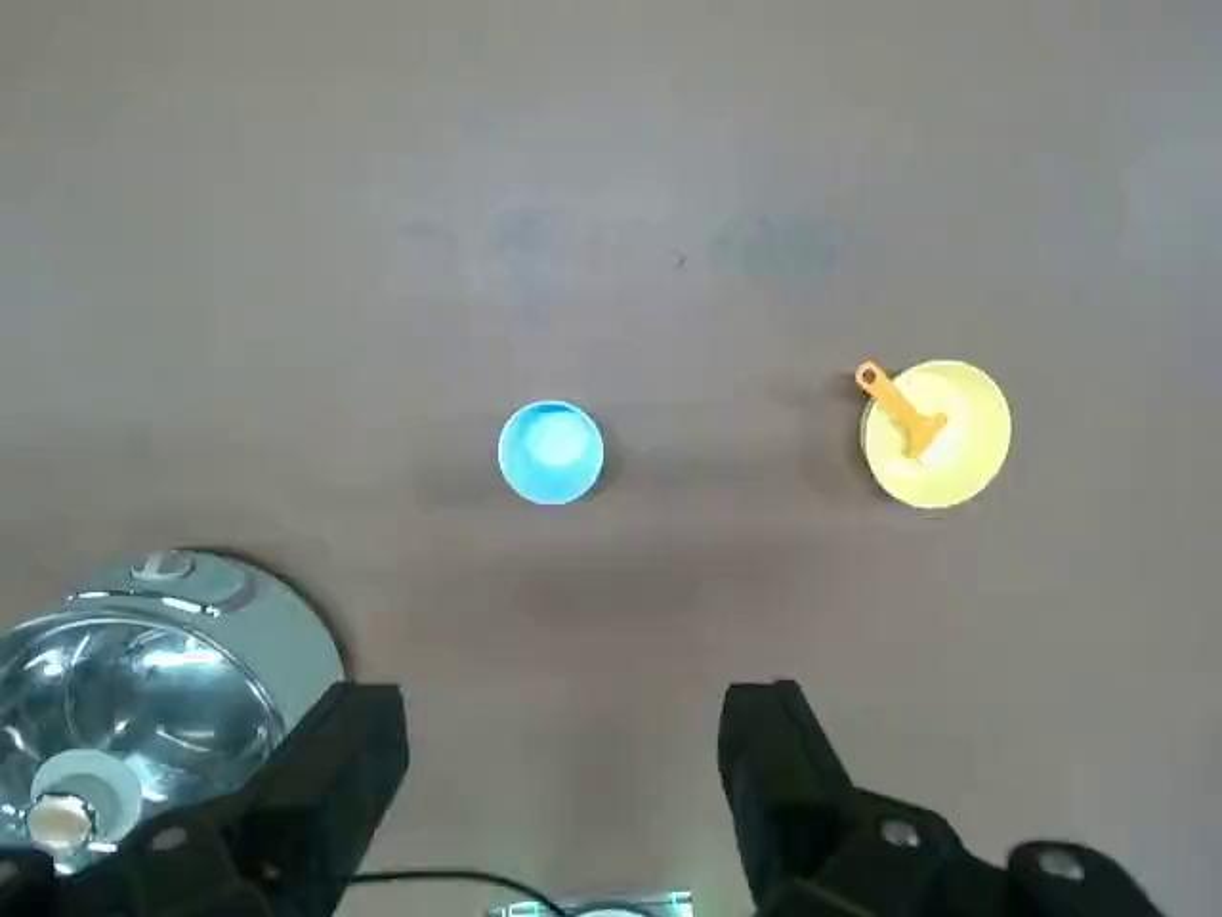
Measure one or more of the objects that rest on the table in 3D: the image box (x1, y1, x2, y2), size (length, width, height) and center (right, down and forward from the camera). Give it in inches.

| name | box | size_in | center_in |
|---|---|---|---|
| yellow bowl | [861, 361, 1012, 508] | [4.5, 4.4, 1.6] | [10.5, -0.8, 24.0] |
| blue cup | [498, 401, 603, 504] | [3.0, 2.8, 2.7] | [-1.9, -0.3, 23.1] |

